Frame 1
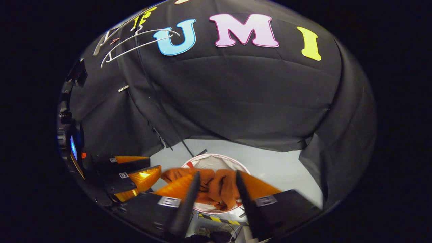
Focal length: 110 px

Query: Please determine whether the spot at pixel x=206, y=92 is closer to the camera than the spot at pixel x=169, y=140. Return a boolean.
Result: true
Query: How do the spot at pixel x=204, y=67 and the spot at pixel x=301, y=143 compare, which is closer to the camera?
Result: the spot at pixel x=204, y=67
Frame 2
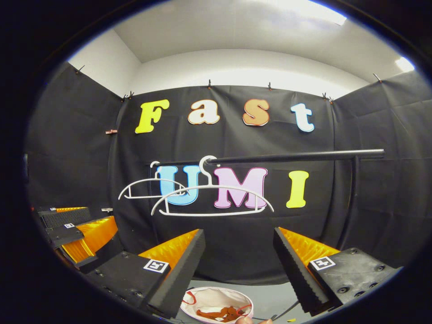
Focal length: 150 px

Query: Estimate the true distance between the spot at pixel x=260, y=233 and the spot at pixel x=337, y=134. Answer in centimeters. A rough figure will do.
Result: 114 centimetres
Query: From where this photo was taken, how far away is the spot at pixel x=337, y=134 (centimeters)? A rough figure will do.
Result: 92 centimetres
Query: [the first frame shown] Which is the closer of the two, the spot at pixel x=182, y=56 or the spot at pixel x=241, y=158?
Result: the spot at pixel x=182, y=56
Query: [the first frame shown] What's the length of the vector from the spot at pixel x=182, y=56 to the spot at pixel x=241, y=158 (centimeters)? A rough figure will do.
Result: 110 centimetres
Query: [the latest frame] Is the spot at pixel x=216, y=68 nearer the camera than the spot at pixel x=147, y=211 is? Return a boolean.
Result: false
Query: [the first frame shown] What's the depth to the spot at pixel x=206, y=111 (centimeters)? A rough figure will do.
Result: 78 centimetres
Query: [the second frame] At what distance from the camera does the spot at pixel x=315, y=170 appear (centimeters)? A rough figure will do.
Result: 86 centimetres
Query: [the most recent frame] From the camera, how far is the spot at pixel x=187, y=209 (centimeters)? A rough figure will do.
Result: 87 centimetres
